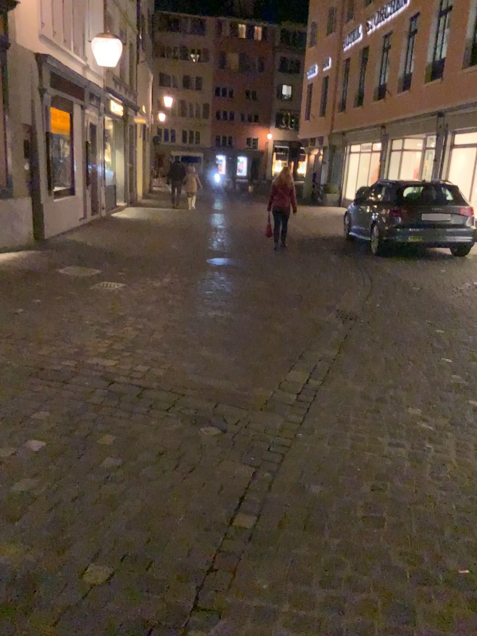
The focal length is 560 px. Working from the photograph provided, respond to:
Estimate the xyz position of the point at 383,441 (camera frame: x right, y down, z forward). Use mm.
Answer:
(791, 671, 3061)

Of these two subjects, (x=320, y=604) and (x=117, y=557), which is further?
(x=117, y=557)

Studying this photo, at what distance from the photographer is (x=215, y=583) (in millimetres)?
1968

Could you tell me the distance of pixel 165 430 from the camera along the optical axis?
3.06 m

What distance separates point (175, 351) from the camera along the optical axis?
434cm

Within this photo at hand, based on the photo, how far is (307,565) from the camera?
207 centimetres

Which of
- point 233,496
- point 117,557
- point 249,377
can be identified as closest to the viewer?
point 117,557

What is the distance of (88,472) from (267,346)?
2314mm

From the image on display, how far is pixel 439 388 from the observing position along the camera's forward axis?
389 cm

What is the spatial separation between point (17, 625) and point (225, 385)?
2.18 meters

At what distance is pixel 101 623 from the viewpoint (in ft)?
5.77

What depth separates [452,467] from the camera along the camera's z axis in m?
2.77

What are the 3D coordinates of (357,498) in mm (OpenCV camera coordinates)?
(527, 803, 2493)

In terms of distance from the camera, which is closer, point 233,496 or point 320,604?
point 320,604

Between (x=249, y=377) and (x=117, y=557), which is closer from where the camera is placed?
(x=117, y=557)

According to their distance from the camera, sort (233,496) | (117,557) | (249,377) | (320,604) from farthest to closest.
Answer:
(249,377)
(233,496)
(117,557)
(320,604)

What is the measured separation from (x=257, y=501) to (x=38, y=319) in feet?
10.3

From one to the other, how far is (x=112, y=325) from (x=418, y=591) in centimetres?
353

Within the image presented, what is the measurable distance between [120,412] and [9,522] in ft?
3.60

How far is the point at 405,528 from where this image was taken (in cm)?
228

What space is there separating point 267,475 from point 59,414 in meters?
1.23

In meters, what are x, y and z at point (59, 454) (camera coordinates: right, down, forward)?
(-0.86, 0.66, 2.70)

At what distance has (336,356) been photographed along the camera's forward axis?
448cm
